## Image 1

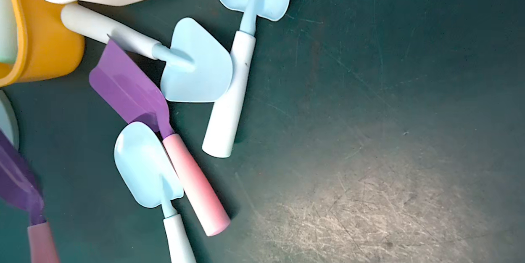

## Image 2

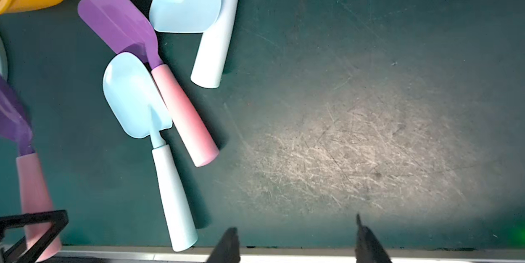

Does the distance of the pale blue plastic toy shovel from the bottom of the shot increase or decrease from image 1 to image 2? Increase.
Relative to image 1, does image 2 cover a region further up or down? Down.
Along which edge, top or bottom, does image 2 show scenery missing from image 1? Bottom.
